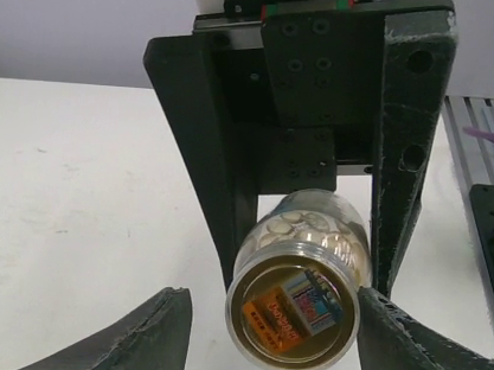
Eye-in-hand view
Centering the tool tip on the bottle calls for a sideways translation of one centimetre to the right.
